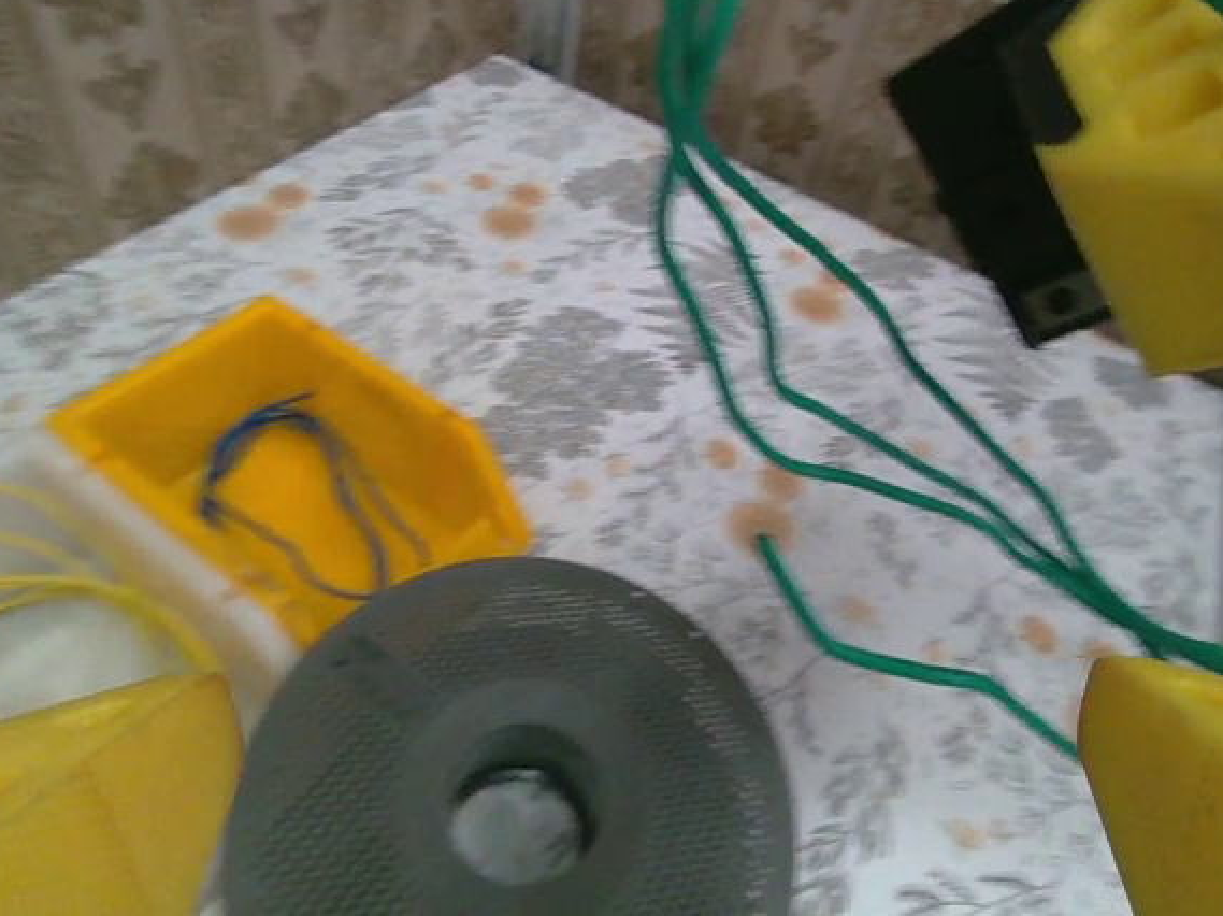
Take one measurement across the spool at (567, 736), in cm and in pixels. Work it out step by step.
Real size ≈ 18.9 cm
Edges: (256, 736), (770, 736)
Apparent size = 770 − 256 = 514 px
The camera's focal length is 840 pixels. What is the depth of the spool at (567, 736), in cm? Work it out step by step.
Distance = focal length × real size / apparent size = 840 × 18.9 / 514 = 30.9 cm
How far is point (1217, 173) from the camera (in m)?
0.09
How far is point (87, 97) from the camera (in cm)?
48.2
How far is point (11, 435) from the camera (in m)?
0.43
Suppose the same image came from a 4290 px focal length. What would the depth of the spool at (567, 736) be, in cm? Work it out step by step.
Distance = focal length × real size / apparent size = 4290 × 18.9 / 514 = 157.7 cm
